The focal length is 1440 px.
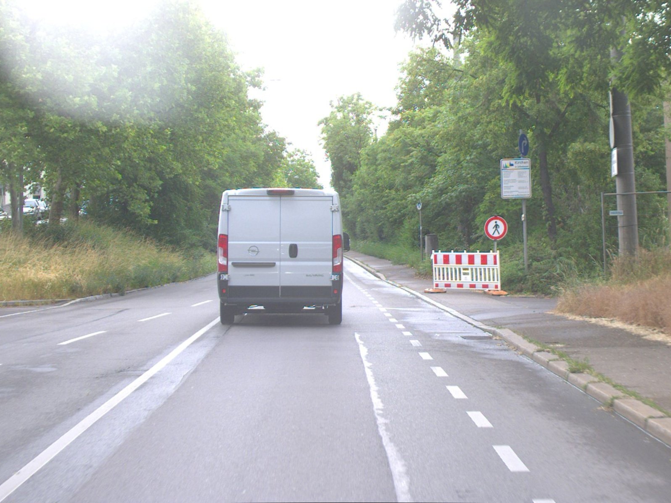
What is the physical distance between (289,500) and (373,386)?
5690mm

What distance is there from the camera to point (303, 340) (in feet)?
64.6

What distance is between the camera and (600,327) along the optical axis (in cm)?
2028

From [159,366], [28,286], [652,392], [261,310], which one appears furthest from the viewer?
[28,286]

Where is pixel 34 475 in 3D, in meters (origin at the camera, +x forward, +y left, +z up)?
(9.08, 1.90, -1.40)

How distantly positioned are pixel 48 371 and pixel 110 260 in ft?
78.0

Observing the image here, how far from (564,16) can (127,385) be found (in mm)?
10880

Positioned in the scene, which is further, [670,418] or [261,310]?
[261,310]

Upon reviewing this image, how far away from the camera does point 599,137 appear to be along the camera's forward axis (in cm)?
3576

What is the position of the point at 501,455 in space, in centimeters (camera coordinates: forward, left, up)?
(969, -112, -137)

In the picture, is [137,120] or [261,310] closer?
[261,310]

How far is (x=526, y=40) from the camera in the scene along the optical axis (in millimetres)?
21958

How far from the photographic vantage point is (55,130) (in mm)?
41757

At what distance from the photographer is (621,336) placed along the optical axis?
18.4 meters

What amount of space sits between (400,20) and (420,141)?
1656 inches

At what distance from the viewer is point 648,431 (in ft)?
35.6

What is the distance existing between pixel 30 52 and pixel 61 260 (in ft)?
18.6

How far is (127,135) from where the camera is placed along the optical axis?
3848 cm

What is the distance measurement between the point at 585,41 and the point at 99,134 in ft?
75.4

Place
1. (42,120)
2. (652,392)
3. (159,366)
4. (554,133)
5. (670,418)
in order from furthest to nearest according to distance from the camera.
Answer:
(42,120), (554,133), (159,366), (652,392), (670,418)

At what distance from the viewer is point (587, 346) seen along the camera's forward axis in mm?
17284

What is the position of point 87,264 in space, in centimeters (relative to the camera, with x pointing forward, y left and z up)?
(3683, 636, -33)

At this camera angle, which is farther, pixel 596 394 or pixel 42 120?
pixel 42 120
